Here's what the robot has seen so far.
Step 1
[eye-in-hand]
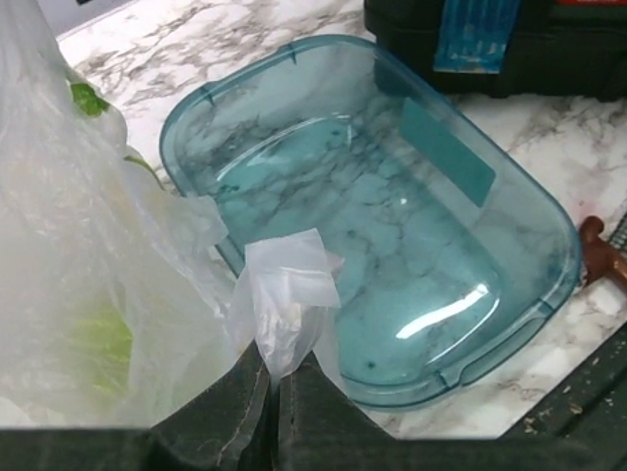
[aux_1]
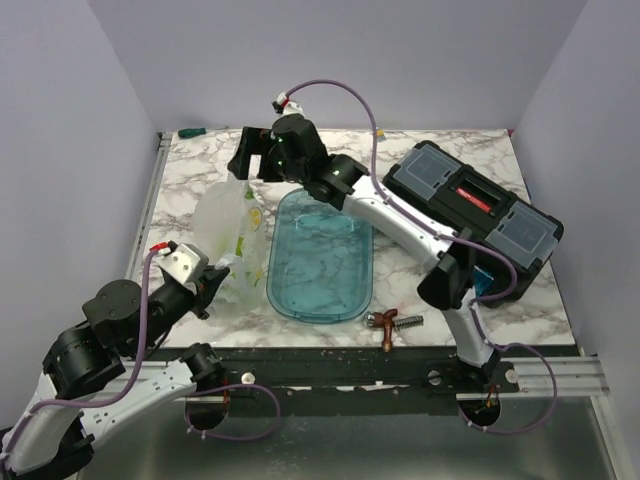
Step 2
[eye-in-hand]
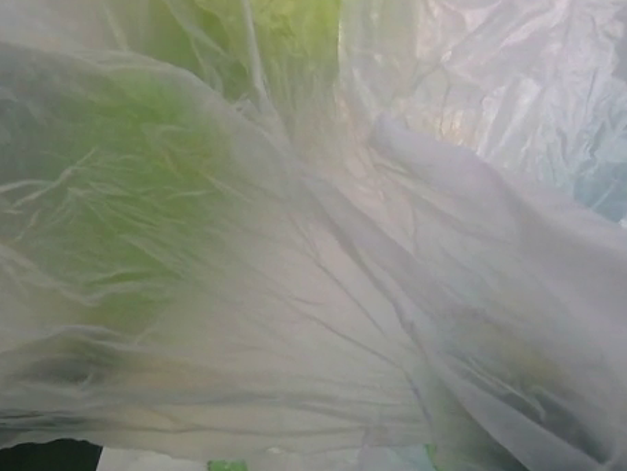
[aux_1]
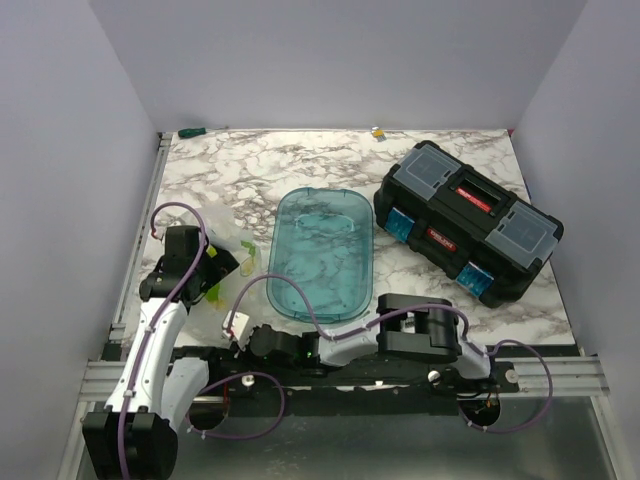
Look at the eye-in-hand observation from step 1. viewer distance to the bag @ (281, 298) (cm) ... 12.0
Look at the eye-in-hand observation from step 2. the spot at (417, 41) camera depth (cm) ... 25.0
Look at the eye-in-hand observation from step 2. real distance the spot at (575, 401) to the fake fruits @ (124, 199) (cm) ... 16.4
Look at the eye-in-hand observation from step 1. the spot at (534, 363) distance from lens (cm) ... 45.7
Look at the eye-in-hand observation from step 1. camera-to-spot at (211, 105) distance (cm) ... 54.1
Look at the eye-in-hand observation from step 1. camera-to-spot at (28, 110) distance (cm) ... 27.3
